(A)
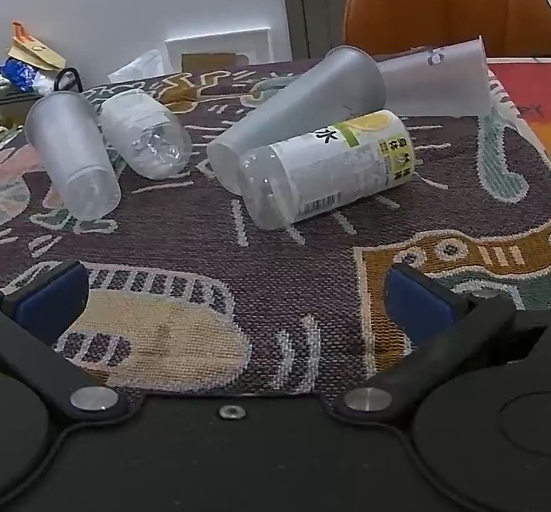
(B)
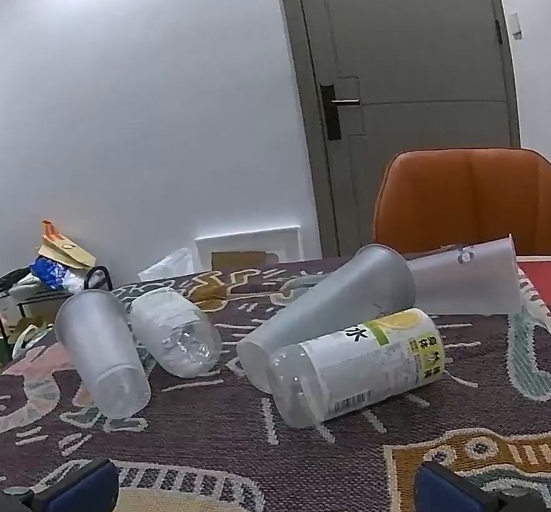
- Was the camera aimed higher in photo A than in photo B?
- No.
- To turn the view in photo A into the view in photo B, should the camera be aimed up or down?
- Up.
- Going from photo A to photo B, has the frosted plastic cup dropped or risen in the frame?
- Dropped.
